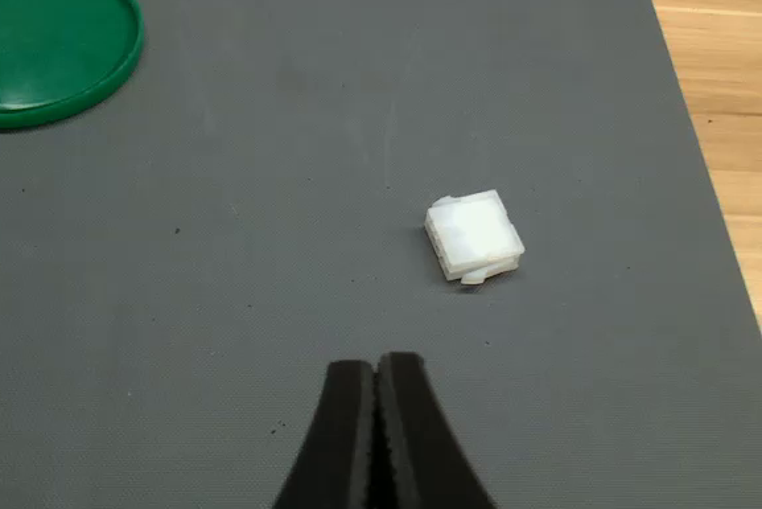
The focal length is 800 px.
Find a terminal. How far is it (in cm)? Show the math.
Pixel: (476, 235)
Edges: (456, 197), (491, 277)
Apparent size = sqrt((491 - 456)**2 + (277 - 197)**2) = 87 px
True size ~ 2.9 cm
Depth = focal length * true size / apparent size = 800 * 2.9 / 87 = 26.7 cm
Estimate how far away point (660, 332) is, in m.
0.246
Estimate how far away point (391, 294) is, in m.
0.248
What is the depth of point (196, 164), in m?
0.273
